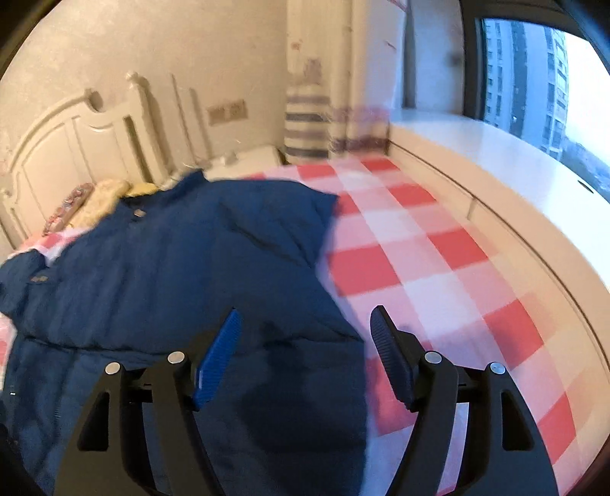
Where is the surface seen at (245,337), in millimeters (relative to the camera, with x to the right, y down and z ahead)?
(-39, 53, 141)

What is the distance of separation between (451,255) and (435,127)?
307mm

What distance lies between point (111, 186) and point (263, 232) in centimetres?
108.8

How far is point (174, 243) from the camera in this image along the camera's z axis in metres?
0.219

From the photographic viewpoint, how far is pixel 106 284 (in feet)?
0.658

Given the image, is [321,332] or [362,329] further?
[362,329]

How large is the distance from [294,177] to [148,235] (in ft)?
0.761

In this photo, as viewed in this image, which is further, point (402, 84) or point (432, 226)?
point (402, 84)

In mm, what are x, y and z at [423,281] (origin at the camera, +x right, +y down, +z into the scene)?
(101, 25, 188)

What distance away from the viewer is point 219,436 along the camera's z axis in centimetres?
9.5

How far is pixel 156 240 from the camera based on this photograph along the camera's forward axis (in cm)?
22.5

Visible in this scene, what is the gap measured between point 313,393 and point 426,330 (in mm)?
98

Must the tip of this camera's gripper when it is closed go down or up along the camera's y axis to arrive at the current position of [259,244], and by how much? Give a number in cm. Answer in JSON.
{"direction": "up", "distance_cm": 4.4}

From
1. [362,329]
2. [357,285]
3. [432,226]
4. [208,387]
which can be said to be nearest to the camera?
[208,387]

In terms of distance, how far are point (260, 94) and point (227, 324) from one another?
1.042 metres

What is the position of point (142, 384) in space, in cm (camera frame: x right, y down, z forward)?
(-5.9, 4.7, 5.9)

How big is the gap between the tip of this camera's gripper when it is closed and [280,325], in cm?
2.5

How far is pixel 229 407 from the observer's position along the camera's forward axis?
0.108 meters

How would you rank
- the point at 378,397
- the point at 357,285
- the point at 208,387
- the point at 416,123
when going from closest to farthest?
the point at 208,387 < the point at 378,397 < the point at 357,285 < the point at 416,123

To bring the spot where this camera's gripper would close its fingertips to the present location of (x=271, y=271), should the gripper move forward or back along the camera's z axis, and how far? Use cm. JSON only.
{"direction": "forward", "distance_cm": 5.0}

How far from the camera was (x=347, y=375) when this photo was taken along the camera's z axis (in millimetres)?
122

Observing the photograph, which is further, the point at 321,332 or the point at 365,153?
the point at 365,153

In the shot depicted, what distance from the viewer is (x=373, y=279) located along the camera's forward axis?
0.195 meters

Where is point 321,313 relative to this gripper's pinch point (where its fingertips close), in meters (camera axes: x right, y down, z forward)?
(0.008, 0.002, 0.019)

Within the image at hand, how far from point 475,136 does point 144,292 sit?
1.881 feet

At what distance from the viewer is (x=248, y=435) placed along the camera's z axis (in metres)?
0.097

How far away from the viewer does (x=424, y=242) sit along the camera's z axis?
0.223 m
